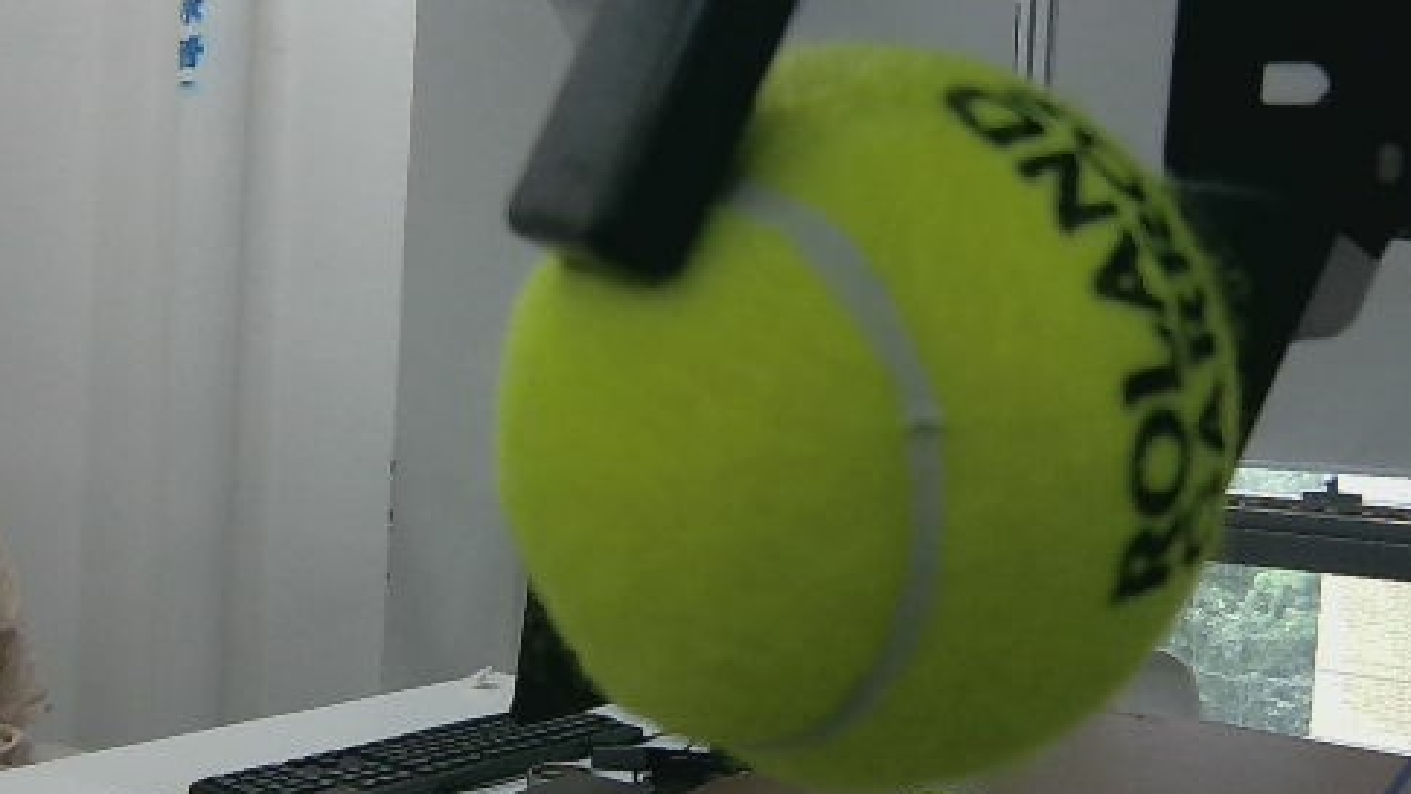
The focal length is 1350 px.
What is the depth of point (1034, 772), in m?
1.039
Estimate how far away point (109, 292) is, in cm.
234.8
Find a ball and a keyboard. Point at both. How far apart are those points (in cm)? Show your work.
Ball: pixel (868, 490), depth: about 10.5 cm
Keyboard: pixel (362, 780), depth: about 119.7 cm
Difference across the image: about 48.1 cm
Depth difference = 119.7 - 10.5 = 109.2 cm
Straight-line distance = sqrt(difference across the image^2 + depth difference^2) = sqrt(48.1^2 + 109.2^2) = 119.3 cm
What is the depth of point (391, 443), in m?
2.236
